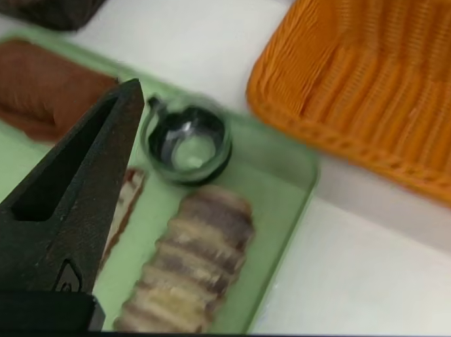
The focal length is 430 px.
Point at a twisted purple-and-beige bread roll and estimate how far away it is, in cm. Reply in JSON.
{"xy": [190, 273], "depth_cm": 30.6}
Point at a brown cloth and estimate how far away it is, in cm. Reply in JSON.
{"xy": [27, 85], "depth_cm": 37.2}
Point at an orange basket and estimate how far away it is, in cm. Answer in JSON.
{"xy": [379, 53], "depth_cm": 45.3}
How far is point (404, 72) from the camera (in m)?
0.442
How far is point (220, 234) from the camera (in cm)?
32.2
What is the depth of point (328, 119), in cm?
41.3
